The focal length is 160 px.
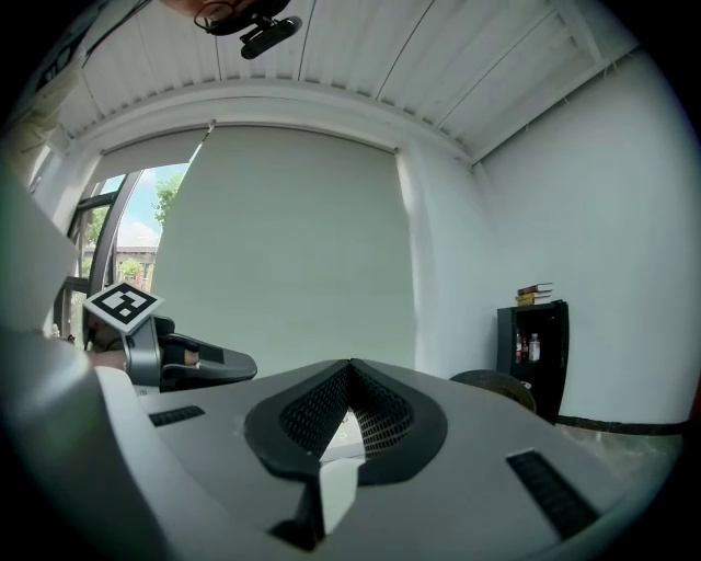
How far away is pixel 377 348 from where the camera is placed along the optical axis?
95.5cm

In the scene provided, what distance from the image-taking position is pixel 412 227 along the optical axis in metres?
1.184

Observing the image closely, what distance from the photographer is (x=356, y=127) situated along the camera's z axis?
44.28 inches

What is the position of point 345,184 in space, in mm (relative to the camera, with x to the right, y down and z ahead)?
(-37, -698, 1108)

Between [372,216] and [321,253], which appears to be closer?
[321,253]

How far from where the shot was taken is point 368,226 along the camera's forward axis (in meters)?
1.098

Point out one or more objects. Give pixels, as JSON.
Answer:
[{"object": "black shelf", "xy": [532, 351]}]

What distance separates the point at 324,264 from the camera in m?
0.956

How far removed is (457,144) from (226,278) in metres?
2.464

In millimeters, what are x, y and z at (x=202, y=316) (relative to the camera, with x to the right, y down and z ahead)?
(-794, 192, 699)

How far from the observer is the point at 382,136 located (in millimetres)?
1210

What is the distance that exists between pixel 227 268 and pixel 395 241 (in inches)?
42.70

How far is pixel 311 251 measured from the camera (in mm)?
946

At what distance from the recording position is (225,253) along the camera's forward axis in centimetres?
79.3

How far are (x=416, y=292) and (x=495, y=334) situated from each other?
2.743 ft

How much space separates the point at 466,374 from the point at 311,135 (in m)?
2.098

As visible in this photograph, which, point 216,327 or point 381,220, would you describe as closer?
point 216,327

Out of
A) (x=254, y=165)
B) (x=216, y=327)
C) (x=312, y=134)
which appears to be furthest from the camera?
(x=312, y=134)
